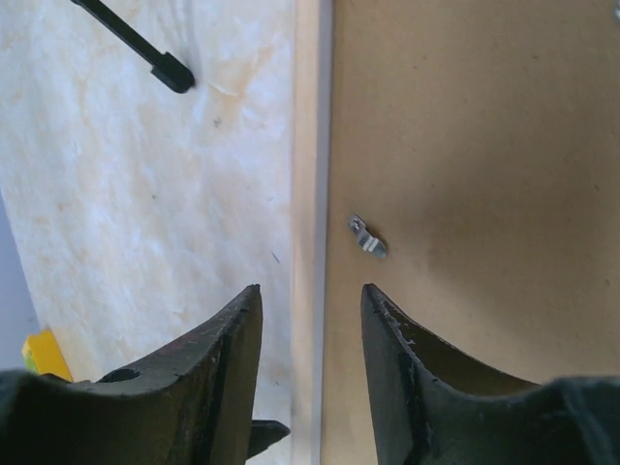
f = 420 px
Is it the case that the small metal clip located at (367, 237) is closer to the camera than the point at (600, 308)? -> Nope
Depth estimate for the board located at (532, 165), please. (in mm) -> About 134 mm from the camera.
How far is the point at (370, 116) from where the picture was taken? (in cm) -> I'd estimate 17.1 cm.
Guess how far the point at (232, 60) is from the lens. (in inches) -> I'd say 8.6 in.
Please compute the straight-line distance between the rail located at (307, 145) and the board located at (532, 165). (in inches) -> Just about 3.7 in.
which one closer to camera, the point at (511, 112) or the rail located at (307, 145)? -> The point at (511, 112) is closer to the camera.
